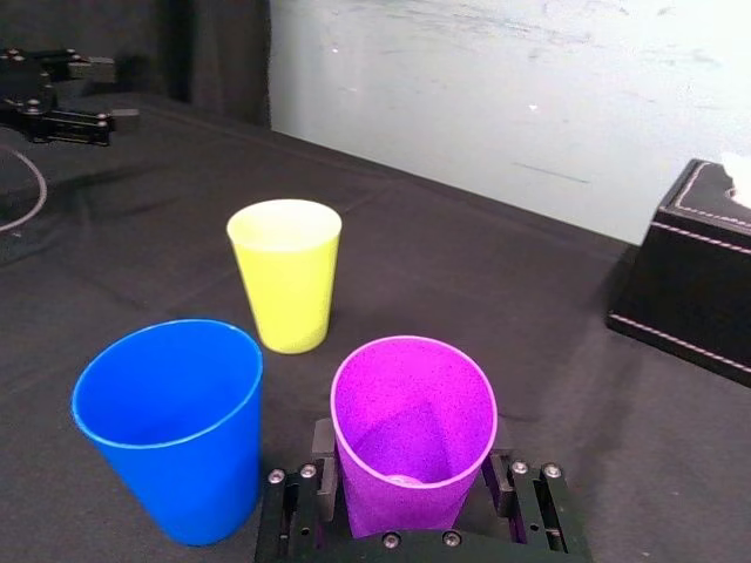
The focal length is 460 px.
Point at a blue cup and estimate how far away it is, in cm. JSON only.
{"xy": [175, 428], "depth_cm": 21.2}
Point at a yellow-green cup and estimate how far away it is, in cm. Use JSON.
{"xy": [284, 275], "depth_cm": 25.0}
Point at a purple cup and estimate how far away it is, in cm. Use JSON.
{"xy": [411, 435], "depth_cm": 19.7}
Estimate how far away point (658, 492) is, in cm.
22.7
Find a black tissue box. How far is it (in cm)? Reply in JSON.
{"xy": [699, 270], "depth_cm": 27.6}
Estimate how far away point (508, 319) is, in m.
0.335
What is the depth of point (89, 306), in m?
0.323
